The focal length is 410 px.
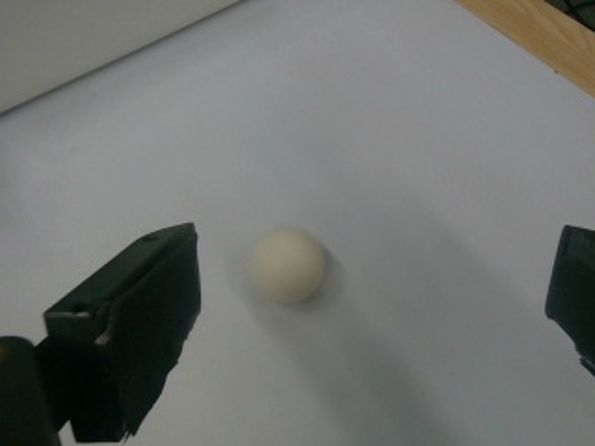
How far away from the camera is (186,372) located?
0.705ft

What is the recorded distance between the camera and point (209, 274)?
0.24 meters

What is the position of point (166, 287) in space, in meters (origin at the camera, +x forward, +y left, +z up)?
(0.077, 0.024, -0.012)

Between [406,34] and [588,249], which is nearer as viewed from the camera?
[588,249]

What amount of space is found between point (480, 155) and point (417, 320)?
4.98 inches

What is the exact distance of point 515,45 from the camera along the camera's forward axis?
31.5cm

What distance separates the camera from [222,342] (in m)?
0.22

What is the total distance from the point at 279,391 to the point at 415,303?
88mm

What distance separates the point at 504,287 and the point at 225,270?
16.3 cm

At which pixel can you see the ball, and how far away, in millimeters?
[287,266], 200 millimeters

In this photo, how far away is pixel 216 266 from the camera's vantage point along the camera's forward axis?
0.24 meters

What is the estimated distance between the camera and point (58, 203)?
263 millimetres

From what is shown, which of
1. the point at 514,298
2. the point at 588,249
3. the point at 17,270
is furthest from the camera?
the point at 17,270

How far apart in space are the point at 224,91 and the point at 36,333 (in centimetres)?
19.1

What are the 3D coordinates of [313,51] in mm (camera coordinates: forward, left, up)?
(316, -13, 135)

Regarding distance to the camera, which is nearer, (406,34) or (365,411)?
(365,411)

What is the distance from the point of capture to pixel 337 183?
26.2cm

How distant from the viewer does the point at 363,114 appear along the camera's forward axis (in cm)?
28.7
